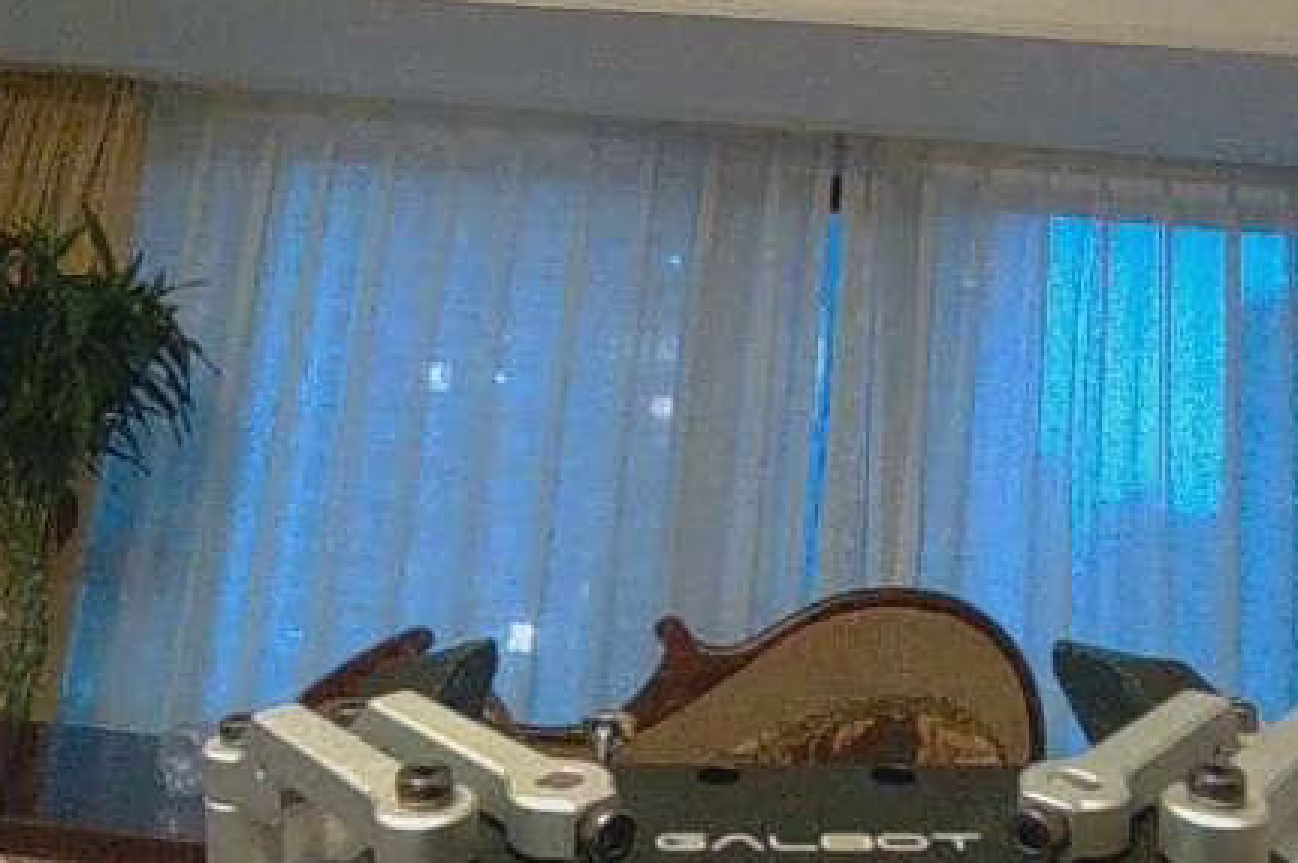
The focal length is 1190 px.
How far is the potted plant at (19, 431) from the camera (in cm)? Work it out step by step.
Real size ≈ 99.3 cm
Edge pixels: (1, 229), (42, 671)
Size in the image = √((42 − 1)² + (671 − 229)²) = 444 px
Distance from the camera = focal length × real size ÷ size in the image = 1190 × 99.3 ÷ 444 = 266.1 cm
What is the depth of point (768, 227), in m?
3.391
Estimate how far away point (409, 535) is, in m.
3.307
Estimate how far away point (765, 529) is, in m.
3.260
